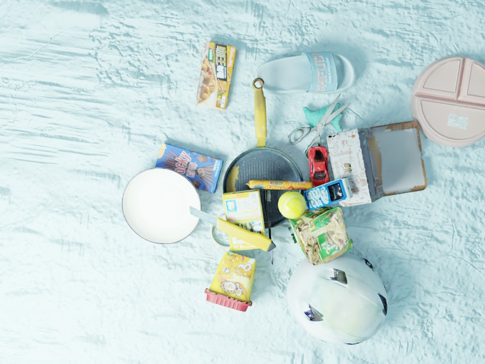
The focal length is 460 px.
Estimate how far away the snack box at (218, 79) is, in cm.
113.1
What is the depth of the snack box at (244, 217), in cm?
110.2
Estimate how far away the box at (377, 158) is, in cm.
112.0
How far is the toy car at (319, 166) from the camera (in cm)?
112.9
